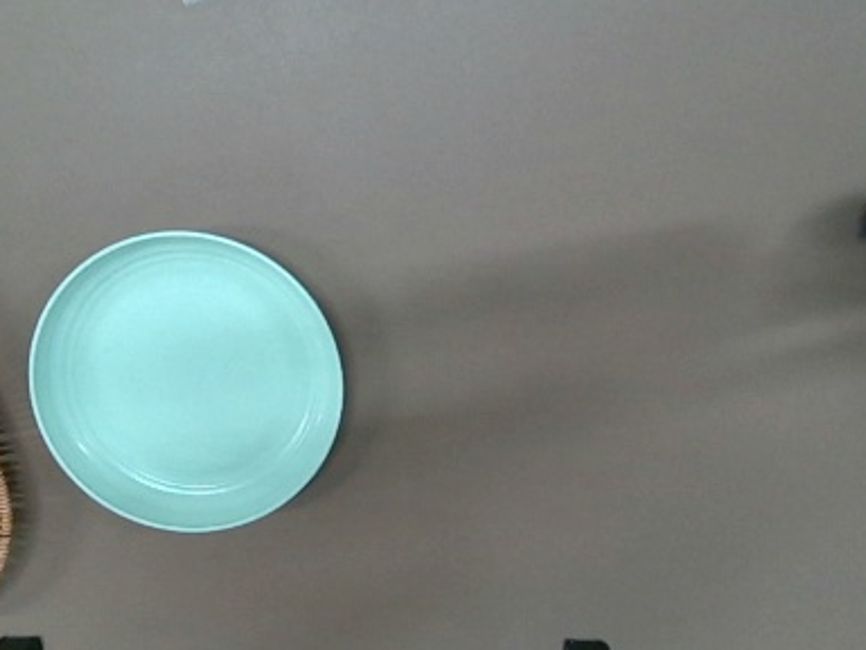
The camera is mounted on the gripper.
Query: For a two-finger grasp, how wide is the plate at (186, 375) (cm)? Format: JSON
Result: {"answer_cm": 19.9}
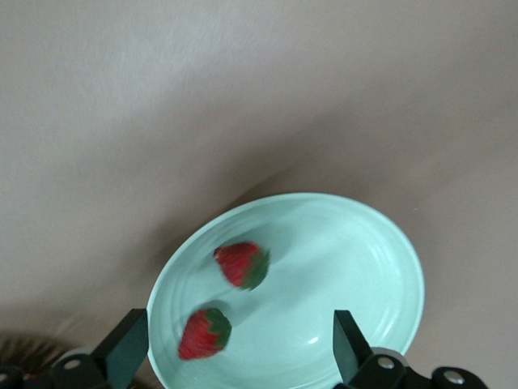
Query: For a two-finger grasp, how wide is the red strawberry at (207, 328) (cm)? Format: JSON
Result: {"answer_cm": 3.3}
